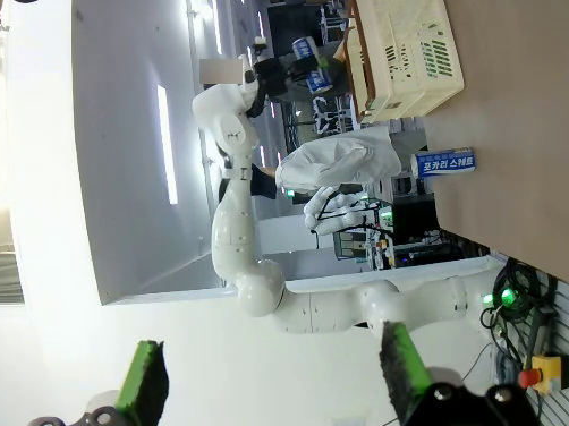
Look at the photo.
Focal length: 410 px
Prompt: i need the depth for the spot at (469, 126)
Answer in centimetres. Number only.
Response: 79.4

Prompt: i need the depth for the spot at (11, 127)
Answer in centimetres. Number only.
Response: 201.7

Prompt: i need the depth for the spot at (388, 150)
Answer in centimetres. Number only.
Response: 199.6

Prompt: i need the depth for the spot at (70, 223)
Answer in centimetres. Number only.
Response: 202.1

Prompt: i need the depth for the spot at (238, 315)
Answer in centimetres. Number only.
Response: 195.0

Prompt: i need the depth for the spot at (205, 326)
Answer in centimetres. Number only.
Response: 196.9

